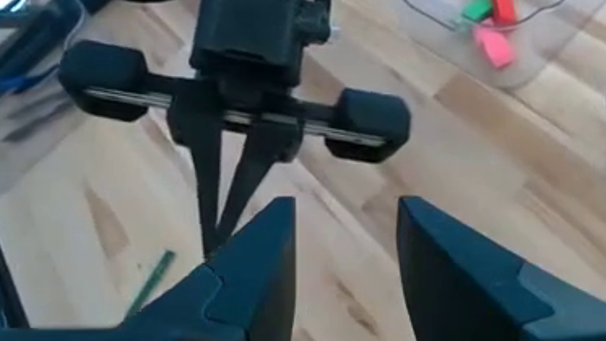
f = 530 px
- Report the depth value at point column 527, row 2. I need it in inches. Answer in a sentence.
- From the viewpoint of this photo, point column 527, row 2 is 20.0 inches away.
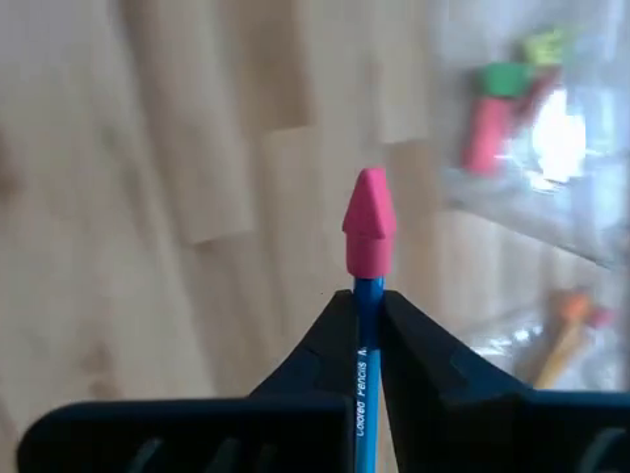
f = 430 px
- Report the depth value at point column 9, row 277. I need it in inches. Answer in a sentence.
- From the viewpoint of this photo, point column 9, row 277 is 7.7 inches away.
